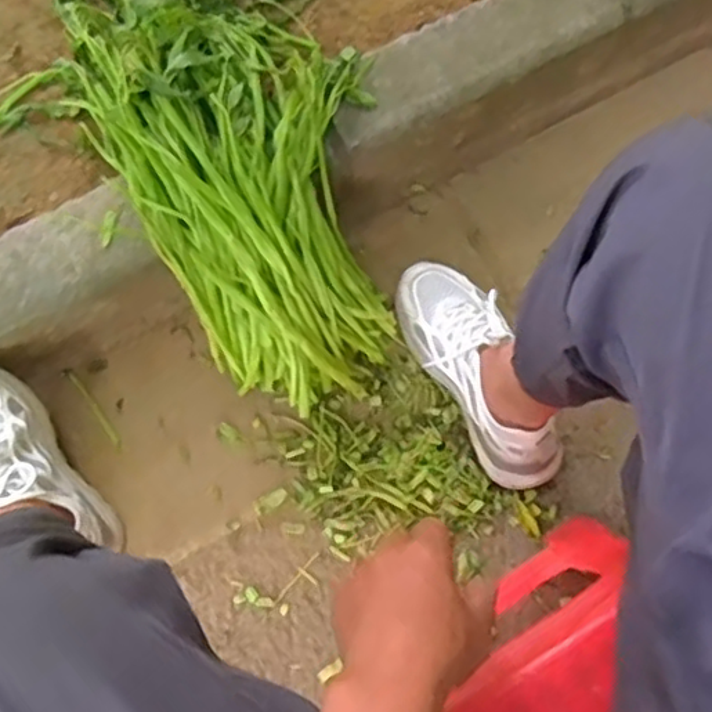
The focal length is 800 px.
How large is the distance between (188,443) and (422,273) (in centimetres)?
29.7

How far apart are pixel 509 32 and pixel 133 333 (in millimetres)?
490

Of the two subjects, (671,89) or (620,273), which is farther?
(671,89)

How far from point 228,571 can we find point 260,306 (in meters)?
0.269

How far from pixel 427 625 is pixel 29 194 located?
2.166ft

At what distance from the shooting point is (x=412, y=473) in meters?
0.798

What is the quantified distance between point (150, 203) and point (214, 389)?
21.5cm

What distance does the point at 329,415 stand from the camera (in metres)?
0.819

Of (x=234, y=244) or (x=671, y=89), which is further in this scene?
(x=671, y=89)

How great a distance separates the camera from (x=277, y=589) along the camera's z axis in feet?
2.552

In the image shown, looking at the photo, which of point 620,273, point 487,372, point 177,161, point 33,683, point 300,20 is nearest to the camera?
point 33,683

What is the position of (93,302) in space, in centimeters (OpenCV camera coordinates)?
(-25.1, -5.2, 75.4)

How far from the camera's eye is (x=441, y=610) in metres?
0.391

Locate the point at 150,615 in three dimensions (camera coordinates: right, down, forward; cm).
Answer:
(-10.2, 12.9, 39.3)

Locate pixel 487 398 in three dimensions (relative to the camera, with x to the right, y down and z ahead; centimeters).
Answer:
(12.0, 3.9, 73.2)

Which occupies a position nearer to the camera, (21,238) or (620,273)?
(620,273)

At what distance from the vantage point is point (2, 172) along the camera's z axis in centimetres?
83.4

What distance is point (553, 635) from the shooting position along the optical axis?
1.719ft

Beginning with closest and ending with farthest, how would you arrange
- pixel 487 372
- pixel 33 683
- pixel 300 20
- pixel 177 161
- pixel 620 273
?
pixel 33 683, pixel 620 273, pixel 177 161, pixel 487 372, pixel 300 20

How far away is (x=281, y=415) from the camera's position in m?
0.822

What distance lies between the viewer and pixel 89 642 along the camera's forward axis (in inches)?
13.67

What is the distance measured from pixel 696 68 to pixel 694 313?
66.1cm

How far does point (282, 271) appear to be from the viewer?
701 mm
